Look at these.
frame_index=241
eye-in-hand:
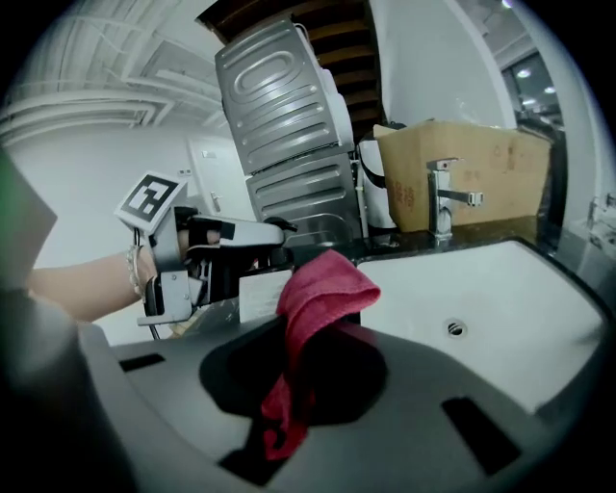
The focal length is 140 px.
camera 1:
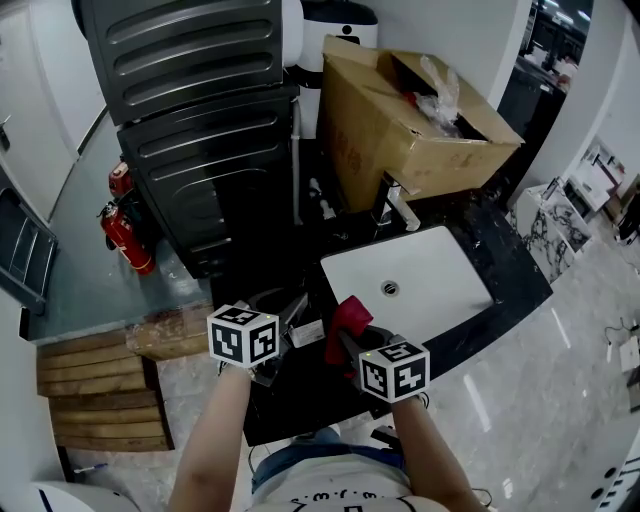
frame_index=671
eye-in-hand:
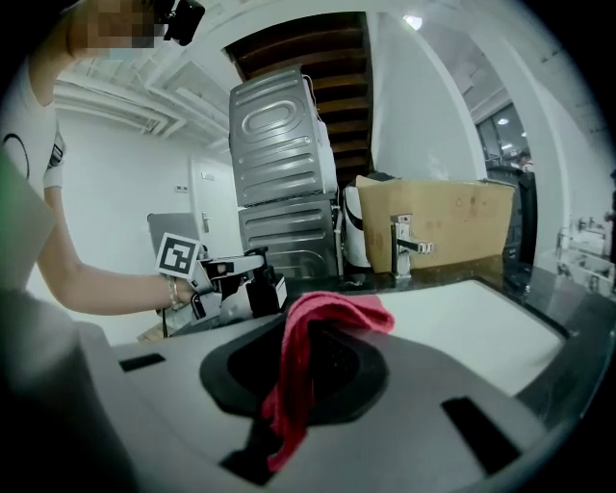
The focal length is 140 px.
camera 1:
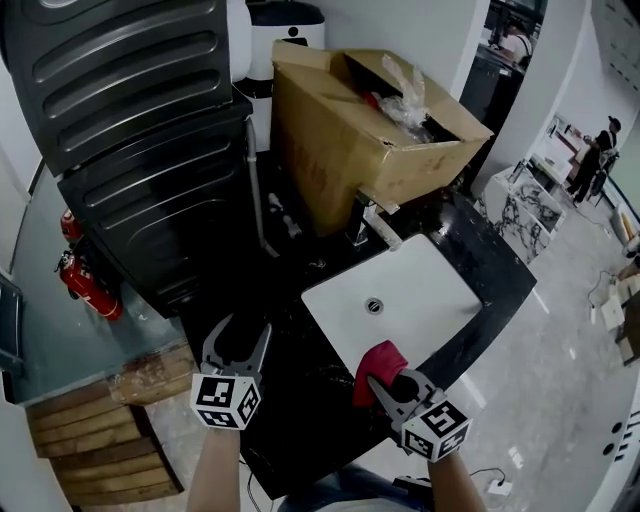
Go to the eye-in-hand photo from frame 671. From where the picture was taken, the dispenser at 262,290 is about 29.3 centimeters away.
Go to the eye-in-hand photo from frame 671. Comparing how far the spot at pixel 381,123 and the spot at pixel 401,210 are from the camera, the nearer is the spot at pixel 401,210.
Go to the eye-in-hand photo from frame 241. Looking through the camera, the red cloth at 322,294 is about 9.5 centimeters away.
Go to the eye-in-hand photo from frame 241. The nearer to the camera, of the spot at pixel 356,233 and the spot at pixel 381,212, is the spot at pixel 356,233.
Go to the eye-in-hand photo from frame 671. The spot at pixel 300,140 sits 60.8 centimeters from the camera.
